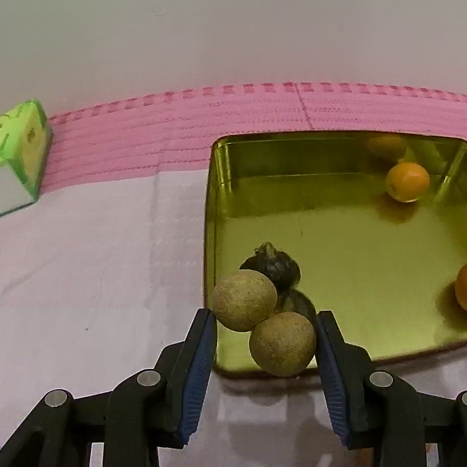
What's the grasp width for the small olive-brown round fruit near (243, 300)? [millimetres] Answer: about 24 mm
